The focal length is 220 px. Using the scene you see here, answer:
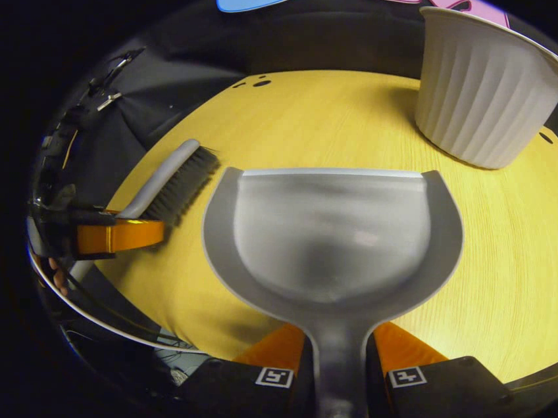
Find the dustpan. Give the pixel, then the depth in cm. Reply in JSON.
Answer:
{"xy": [329, 233], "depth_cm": 17.0}

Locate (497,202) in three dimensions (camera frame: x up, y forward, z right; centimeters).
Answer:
(1.7, 15.3, 26.1)

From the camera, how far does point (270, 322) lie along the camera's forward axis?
0.17m

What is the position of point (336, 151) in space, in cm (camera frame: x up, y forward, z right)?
(8.8, 26.4, 7.3)

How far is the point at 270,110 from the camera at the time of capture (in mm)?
375

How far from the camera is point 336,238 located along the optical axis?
0.17 meters

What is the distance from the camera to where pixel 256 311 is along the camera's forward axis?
177 mm

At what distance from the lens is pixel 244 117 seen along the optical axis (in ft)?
1.26

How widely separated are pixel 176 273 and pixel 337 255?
0.20 metres

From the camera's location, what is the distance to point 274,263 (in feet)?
0.55

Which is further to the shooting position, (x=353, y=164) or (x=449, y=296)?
(x=353, y=164)

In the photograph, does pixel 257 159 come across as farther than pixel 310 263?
Yes

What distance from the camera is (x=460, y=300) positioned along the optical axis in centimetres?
11.9

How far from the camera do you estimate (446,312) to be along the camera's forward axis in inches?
4.67

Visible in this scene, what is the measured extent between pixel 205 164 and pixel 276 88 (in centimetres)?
32.5

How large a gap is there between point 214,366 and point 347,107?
0.42 meters

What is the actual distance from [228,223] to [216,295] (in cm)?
8.9
